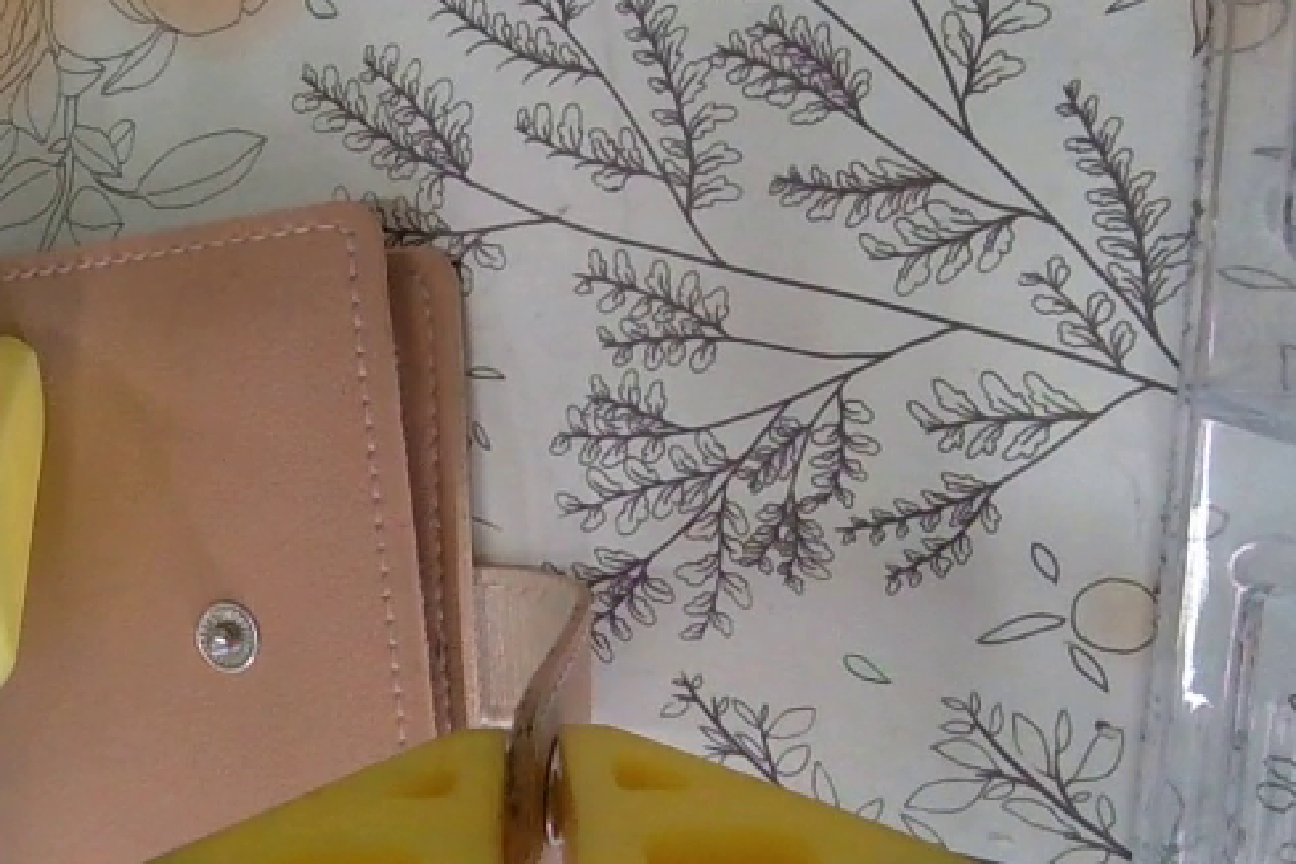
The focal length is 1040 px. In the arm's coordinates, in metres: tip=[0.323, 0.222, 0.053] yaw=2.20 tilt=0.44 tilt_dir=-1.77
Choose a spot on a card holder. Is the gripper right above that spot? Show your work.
Card holder: at (258, 377)
Where the gripper would land: (626, 628)
Error right in the picture: about -0.044 m
Error up in the picture: about 0.032 m
Picture right, in the arm's axes = (cos(yaw), sin(yaw)) = (cos(2.20), sin(2.20)) = (-0.589, 0.808)
Picture up, in the arm's axes = (-sin(yaw), cos(yaw)) = (-0.808, -0.589)
Move = error right * picture right + error up * picture up = -0.044 * (-0.589, 0.808) + 0.032 * (-0.808, -0.589) = (0.000, -0.054) m
Goal = tip + move = (0.323, 0.222) + (0.000, -0.054) = (0.323, 0.168) m
Distance to move = sqrt(0.000^2 + (-0.054)^2) = 0.054 m
Lined up (within 0.02 m)? 0.054 >= 0.02, so no
